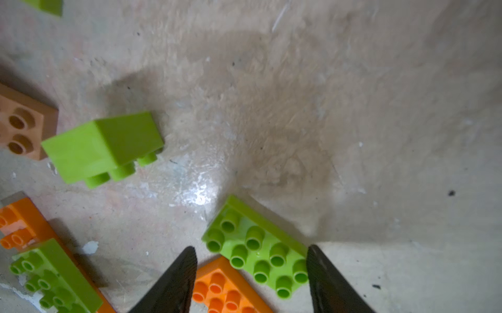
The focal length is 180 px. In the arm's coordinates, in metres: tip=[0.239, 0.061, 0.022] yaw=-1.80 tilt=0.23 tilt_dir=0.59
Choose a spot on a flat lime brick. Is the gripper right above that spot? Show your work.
Flat lime brick: at (255, 249)
Spot straight below the gripper: (251, 253)
Gap right in the picture ~ 0.002 m
Gap up in the picture ~ 0.004 m
Picture right, in the arm's axes = (cos(yaw), sin(yaw)) = (cos(-1.80), sin(-1.80)) = (-0.227, -0.974)
Picture up, in the arm's axes = (-sin(yaw), cos(yaw)) = (0.974, -0.227)
Move = gap right * picture right + gap up * picture up = 0.002 * (-0.227, -0.974) + 0.004 * (0.974, -0.227) = (0.003, -0.003) m
New position = tip + move = (0.239, 0.061) + (0.003, -0.003) = (0.242, 0.058) m
Length of the move = sqrt(0.003**2 + (-0.003)**2) = 0.004 m
Lined up (within 0.02 m)? 0.004 < 0.02, so yes
